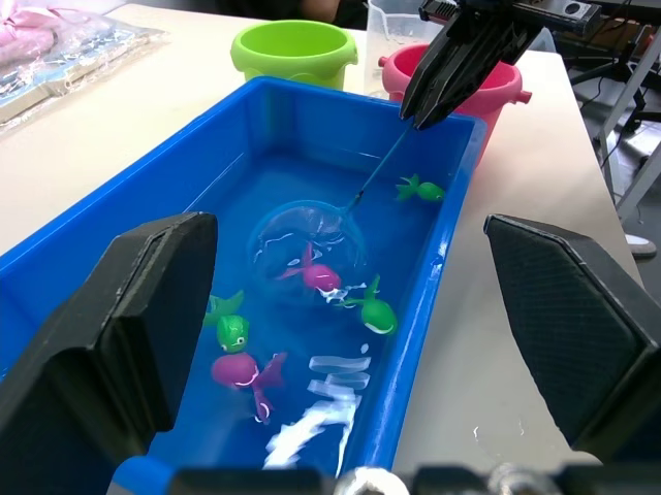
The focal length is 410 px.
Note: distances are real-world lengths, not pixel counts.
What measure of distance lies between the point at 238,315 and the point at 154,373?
0.164 metres

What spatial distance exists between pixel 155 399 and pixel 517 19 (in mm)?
229

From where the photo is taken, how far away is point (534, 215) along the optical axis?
12.83 inches

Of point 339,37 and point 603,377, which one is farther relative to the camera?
point 339,37

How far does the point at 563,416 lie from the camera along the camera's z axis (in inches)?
2.71

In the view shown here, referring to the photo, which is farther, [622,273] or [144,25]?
[144,25]

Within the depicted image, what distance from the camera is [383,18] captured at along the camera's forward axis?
15.43 inches

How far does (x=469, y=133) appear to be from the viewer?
0.230m

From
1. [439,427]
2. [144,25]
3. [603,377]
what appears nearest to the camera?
[603,377]

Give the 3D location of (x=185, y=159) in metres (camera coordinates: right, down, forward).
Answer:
(-0.095, -0.059, 0.269)

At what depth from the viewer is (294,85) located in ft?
1.059

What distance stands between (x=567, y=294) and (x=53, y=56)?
2.081ft

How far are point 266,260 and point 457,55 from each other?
6.10 inches

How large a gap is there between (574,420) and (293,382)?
150 millimetres

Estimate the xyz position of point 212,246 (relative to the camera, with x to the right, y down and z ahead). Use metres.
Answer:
(-0.027, 0.000, 0.094)

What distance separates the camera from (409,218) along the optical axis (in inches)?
11.20

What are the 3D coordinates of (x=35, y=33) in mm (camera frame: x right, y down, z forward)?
(-380, -280, 525)

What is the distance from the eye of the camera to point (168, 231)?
0.072 meters

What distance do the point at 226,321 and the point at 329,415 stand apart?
2.68 inches

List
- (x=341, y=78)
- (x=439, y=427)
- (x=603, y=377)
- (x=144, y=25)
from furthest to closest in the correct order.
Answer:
(x=144, y=25) → (x=341, y=78) → (x=439, y=427) → (x=603, y=377)

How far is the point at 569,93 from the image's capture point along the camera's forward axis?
500 millimetres

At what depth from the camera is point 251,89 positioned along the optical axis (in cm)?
31.8

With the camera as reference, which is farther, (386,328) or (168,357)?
(386,328)
